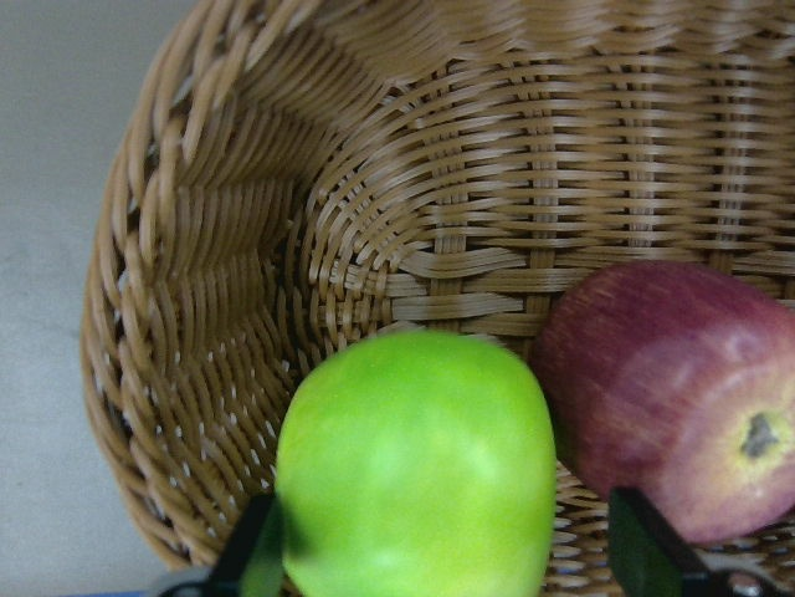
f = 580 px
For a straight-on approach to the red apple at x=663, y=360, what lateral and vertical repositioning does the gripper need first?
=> 5.5 cm right, 4.3 cm up
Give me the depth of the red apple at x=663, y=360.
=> around 14.6 cm
